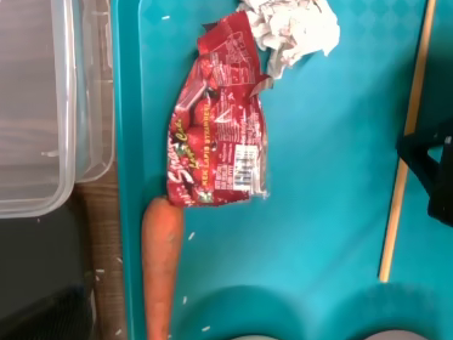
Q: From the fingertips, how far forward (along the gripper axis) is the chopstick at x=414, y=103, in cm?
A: 23.9
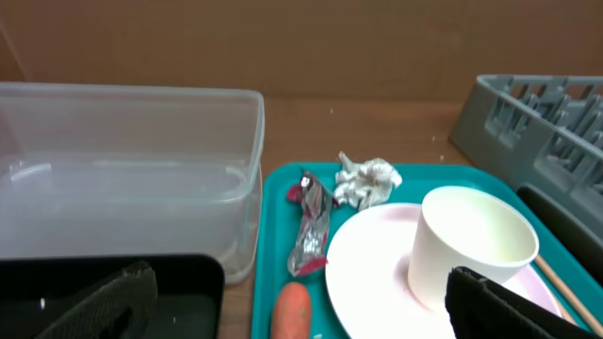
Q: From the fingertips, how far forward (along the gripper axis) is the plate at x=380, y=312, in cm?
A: 10.3
